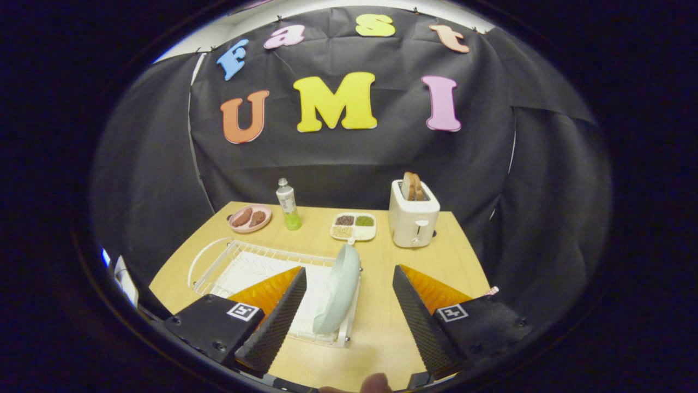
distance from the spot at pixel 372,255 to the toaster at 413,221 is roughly 17.1 centimeters
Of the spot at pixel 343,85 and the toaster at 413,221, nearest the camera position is the toaster at 413,221.
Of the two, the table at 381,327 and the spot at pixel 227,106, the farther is the spot at pixel 227,106.
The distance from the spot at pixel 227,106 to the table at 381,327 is 120.3 centimeters.
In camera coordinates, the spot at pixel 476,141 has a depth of 65.6 centimeters.
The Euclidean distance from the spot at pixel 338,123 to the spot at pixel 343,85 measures 21.2 centimeters.
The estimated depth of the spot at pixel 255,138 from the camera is 72.5 centimeters.
